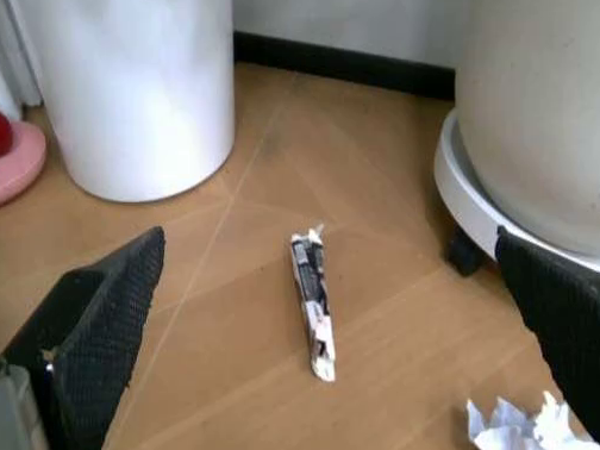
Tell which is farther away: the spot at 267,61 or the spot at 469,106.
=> the spot at 267,61
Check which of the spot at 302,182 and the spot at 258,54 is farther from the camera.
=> the spot at 258,54
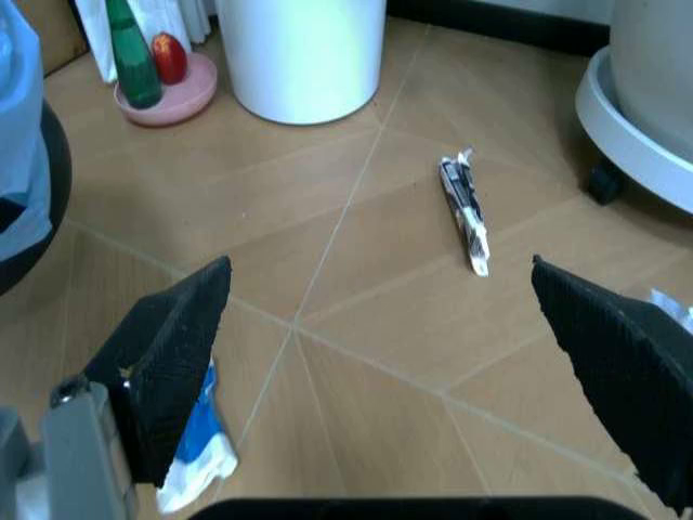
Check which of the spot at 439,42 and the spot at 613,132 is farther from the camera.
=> the spot at 439,42
